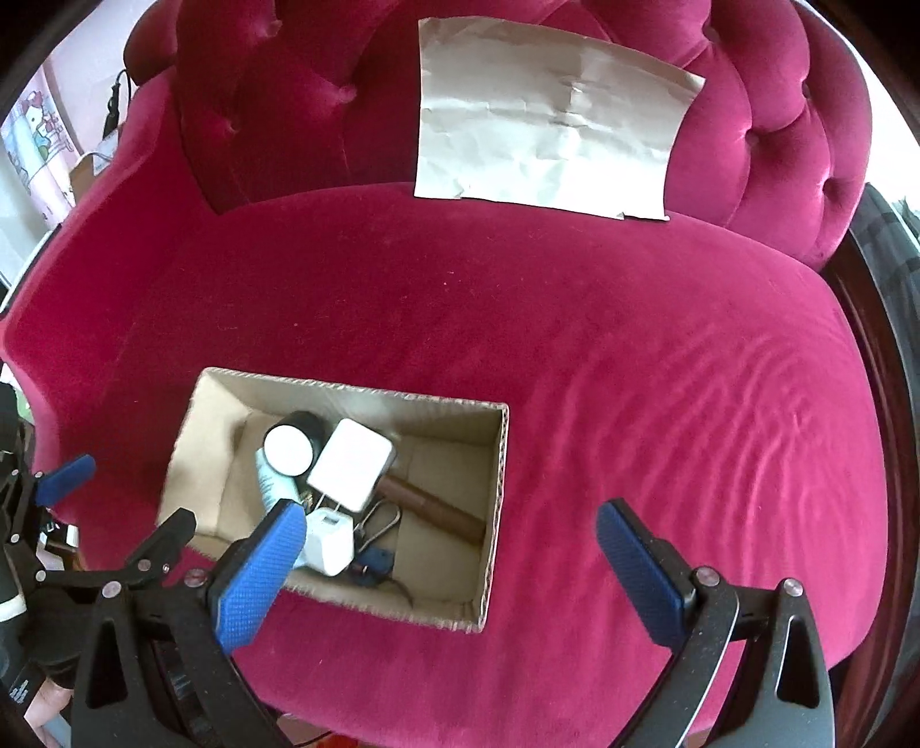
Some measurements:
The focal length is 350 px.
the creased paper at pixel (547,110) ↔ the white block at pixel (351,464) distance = 15.9in
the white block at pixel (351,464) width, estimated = 1.6in
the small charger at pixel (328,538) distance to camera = 7.3in
